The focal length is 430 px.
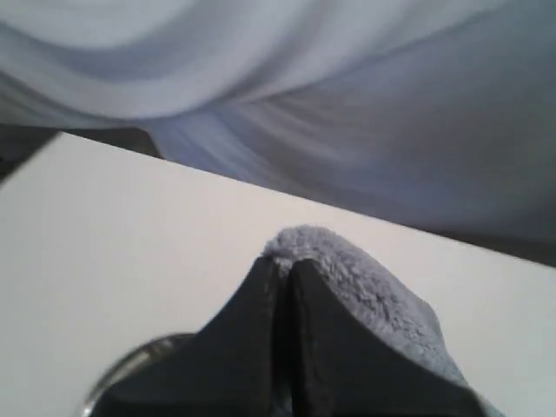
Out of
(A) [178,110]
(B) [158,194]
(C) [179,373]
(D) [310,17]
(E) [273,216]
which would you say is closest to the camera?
(C) [179,373]

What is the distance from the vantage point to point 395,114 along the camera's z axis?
1177 millimetres

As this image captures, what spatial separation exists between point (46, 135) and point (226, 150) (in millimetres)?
1724

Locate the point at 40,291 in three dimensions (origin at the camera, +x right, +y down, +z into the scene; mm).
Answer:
(-421, 178, 767)

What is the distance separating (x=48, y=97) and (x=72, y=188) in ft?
3.908

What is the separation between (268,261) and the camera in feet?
0.371

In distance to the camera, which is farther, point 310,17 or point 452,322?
point 310,17

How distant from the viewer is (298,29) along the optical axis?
43.32 inches

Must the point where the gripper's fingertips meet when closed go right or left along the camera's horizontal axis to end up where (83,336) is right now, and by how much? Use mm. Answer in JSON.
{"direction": "left", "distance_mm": 308}

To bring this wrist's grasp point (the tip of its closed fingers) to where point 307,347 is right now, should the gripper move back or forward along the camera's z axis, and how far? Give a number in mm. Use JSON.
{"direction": "back", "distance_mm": 47}

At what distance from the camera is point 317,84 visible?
48.11 inches

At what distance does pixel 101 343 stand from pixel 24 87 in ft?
5.502

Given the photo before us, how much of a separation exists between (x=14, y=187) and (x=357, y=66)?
0.883 metres

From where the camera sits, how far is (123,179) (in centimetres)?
94.1

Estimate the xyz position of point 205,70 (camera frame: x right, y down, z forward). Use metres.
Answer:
(-0.227, -0.378, 1.350)

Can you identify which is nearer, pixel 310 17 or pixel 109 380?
pixel 109 380

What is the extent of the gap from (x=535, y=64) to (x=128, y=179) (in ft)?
3.027

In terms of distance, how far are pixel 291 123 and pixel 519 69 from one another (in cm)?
65.5

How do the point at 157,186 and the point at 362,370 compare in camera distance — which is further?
the point at 157,186

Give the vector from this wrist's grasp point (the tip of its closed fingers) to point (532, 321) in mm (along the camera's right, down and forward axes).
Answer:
(329, 136, 439)

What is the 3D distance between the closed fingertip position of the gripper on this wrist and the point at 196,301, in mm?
598

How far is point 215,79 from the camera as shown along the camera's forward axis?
1354 millimetres

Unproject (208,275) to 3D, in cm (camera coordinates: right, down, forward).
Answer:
(-11.5, 14.2, 71.4)

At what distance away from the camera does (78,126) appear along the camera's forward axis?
2.002 metres

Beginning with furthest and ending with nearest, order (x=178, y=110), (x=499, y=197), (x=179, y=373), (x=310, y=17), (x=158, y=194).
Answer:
(x=178, y=110) → (x=499, y=197) → (x=310, y=17) → (x=158, y=194) → (x=179, y=373)

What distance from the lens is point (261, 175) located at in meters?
1.696

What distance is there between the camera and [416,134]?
1195 mm
